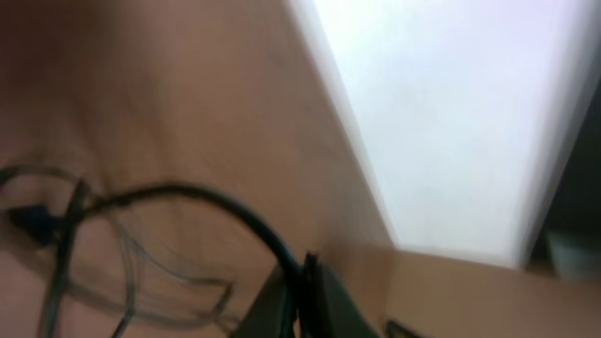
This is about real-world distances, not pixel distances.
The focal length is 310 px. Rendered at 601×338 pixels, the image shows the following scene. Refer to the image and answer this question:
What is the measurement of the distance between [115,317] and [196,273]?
8.6cm

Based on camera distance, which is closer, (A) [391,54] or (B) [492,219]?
(A) [391,54]

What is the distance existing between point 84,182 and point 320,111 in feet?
1.409

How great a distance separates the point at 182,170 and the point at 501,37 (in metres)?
0.461

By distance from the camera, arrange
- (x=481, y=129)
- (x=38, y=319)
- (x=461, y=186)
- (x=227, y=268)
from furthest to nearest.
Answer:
(x=461, y=186) → (x=481, y=129) → (x=227, y=268) → (x=38, y=319)

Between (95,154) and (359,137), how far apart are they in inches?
21.45

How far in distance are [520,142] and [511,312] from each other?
552mm

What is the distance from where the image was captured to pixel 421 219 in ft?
3.011

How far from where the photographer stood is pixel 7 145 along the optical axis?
188 millimetres

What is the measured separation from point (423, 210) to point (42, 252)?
0.850 metres

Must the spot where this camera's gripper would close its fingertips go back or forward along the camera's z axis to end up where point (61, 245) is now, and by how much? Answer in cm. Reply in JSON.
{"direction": "forward", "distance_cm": 11.8}

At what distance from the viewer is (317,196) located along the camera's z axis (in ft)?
1.907

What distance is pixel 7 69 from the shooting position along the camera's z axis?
18.8 cm

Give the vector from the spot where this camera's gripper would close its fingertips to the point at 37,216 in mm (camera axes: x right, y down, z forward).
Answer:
(-176, -2, 105)

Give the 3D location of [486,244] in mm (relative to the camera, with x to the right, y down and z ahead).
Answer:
(563, 233, 928)

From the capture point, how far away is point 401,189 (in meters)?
0.813

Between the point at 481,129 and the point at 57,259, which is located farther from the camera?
the point at 481,129

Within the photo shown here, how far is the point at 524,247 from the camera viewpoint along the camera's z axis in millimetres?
880

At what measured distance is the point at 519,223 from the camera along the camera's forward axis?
2.596 ft

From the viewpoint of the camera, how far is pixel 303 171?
531mm

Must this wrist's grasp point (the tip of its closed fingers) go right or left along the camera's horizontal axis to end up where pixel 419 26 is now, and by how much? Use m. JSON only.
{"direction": "right", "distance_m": 0.172}

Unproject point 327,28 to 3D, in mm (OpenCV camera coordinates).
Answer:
(39, -226, 491)

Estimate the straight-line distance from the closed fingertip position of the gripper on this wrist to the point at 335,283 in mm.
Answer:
21

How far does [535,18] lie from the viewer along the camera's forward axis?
0.399 metres

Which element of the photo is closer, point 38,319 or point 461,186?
point 38,319

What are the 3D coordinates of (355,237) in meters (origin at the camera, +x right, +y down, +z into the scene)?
(0.132, 0.173, 0.772)

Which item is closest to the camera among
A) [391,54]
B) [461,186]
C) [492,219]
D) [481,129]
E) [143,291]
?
[143,291]
